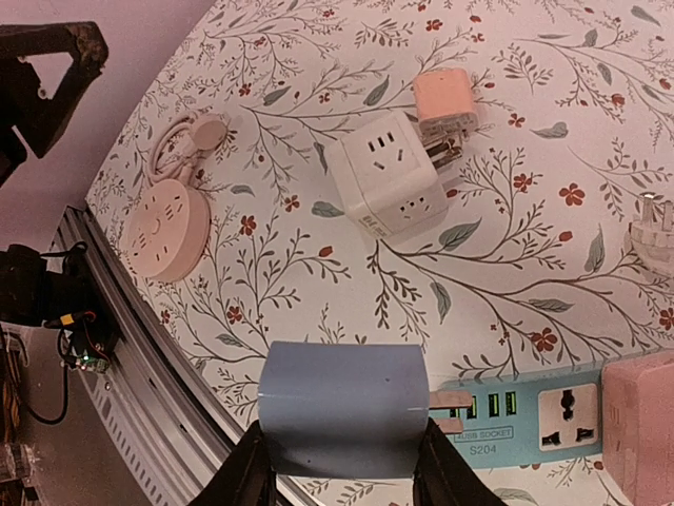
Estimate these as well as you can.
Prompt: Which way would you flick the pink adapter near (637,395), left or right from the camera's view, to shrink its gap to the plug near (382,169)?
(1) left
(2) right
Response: 1

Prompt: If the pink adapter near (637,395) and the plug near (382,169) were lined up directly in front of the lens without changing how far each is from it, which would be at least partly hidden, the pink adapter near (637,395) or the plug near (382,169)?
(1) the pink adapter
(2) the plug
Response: 2

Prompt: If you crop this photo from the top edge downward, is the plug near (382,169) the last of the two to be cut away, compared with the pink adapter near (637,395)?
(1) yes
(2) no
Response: 2

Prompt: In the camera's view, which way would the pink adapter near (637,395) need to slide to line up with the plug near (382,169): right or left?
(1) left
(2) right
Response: 1

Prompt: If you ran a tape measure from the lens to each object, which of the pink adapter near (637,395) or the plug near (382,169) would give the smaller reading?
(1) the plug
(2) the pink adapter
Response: 2

